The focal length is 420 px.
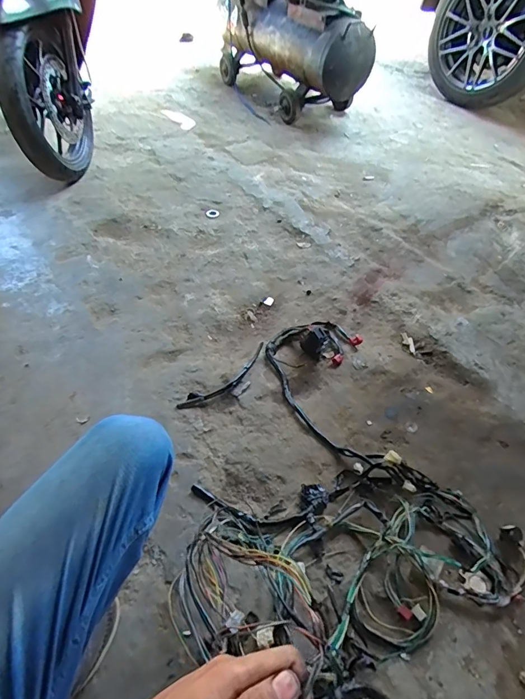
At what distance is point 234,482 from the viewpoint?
838mm

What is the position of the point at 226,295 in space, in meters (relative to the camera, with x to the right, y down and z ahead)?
(-0.104, -0.155, 1.198)

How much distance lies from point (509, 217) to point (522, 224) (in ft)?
0.227

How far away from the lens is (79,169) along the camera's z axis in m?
1.597

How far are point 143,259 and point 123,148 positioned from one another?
778mm

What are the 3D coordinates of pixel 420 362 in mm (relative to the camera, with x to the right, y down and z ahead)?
(414, 35, 1095)

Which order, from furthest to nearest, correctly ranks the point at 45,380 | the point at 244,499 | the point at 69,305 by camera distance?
1. the point at 69,305
2. the point at 45,380
3. the point at 244,499

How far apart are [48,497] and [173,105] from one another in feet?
6.999

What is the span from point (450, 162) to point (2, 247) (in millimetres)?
1814

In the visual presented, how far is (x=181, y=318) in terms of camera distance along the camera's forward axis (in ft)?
3.655

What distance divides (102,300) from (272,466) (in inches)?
25.69

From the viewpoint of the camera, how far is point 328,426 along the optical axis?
0.941 m

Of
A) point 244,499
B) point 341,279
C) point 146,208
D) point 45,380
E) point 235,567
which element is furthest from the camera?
point 146,208

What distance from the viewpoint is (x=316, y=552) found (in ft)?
2.452

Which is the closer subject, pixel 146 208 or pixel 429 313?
pixel 429 313

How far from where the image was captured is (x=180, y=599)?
2.206 feet

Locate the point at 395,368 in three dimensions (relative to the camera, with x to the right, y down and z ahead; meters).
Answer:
(0.342, 0.049, 1.067)

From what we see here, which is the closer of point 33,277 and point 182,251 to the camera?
point 33,277

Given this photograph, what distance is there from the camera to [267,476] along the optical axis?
0.849m

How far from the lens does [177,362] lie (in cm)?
101.0

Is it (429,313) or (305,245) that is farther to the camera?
(305,245)

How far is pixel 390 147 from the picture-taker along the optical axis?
1.896 metres

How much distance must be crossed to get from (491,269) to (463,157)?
79.9 centimetres
